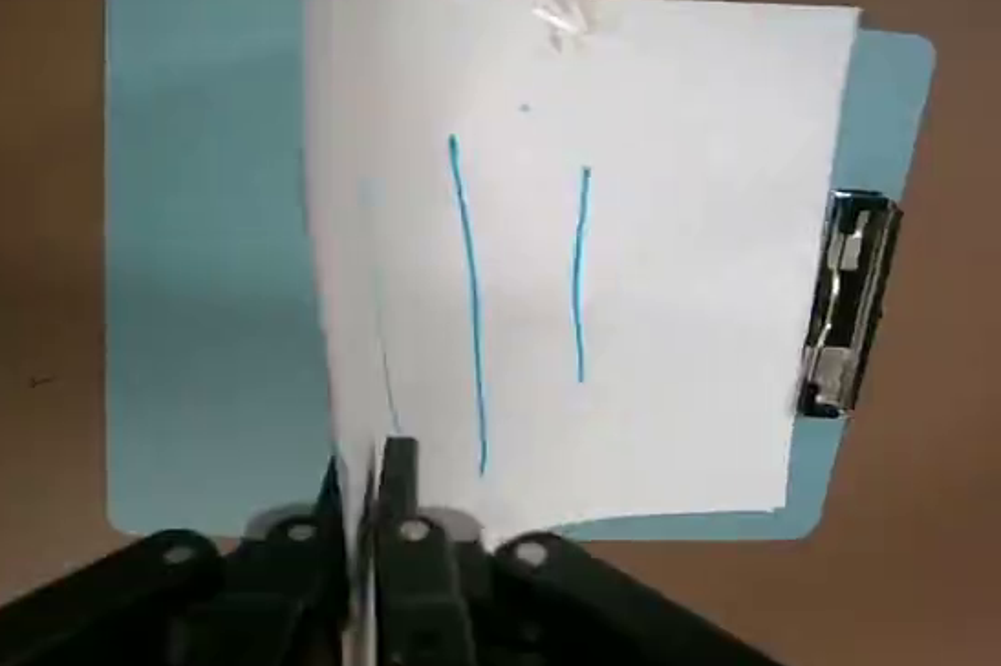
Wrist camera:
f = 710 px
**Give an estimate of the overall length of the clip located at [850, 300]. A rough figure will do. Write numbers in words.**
ninety-nine millimetres

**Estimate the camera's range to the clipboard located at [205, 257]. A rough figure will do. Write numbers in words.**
two hundred sixty-one millimetres

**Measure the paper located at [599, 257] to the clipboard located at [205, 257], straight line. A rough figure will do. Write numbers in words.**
one hundred forty-nine millimetres

